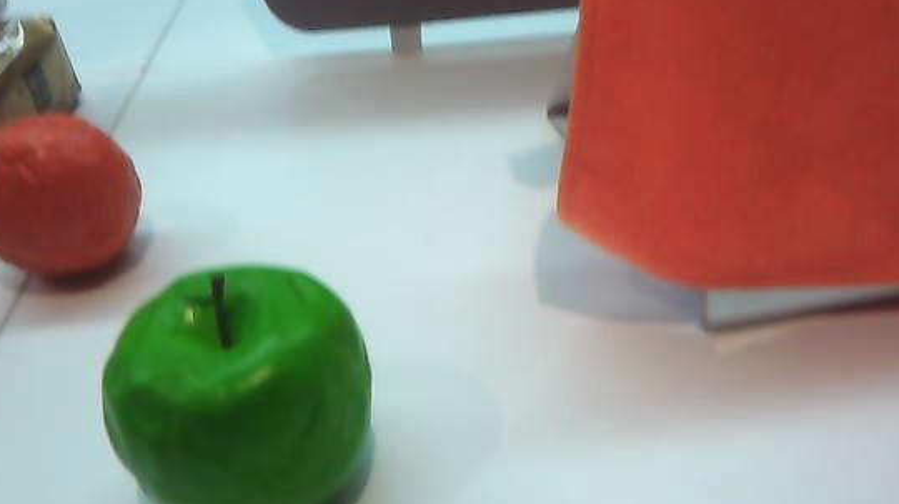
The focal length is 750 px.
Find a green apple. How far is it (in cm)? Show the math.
Location: (237, 396)
Edges: (102, 407), (370, 407)
Apparent span = 370 − 102 = 268 px
Actual span ≈ 7.8 cm
Depth = focal length × actual span / apparent span = 750 × 7.8 / 268 = 21.8 cm
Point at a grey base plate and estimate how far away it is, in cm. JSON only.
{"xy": [829, 305], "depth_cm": 31.2}
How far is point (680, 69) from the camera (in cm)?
26.2
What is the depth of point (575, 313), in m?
0.33
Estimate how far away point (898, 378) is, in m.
0.28
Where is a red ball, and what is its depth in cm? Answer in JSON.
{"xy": [54, 193], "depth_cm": 32.8}
